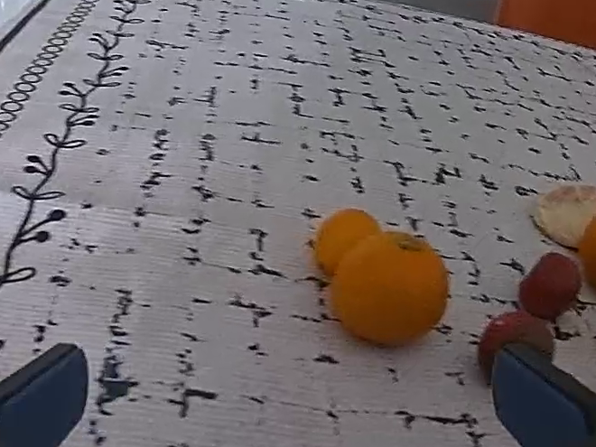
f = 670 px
A box must be placed so both the orange at pixel x=391, y=284 and the red fruit at pixel x=516, y=321 are to its right in the image. Which one should it sit just beside, the orange at pixel x=391, y=284 or the red fruit at pixel x=516, y=321? the orange
Suppose the red fruit at pixel x=516, y=321 gets towed away from the orange at pixel x=391, y=284. Which side of the red fruit at pixel x=516, y=321 is at the front, left or right? right
